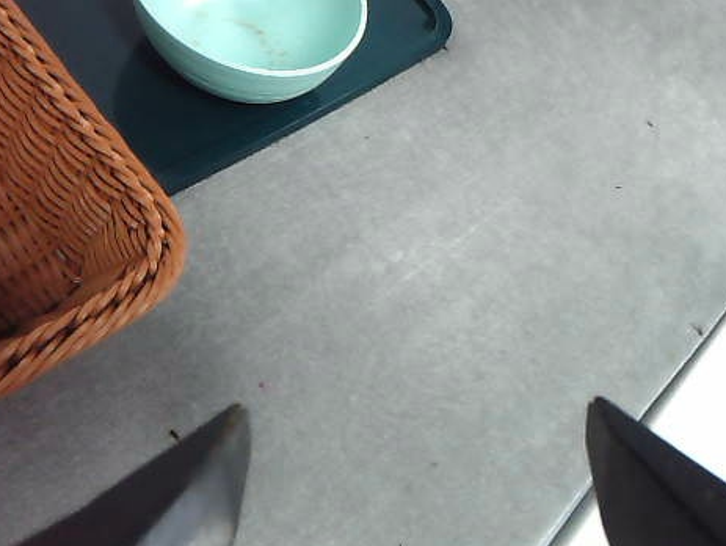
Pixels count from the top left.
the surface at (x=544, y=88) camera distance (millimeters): 488
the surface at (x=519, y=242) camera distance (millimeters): 424
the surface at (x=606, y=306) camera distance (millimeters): 425
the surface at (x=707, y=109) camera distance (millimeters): 539
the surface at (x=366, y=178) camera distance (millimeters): 409
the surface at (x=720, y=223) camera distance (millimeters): 488
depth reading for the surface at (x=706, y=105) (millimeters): 539
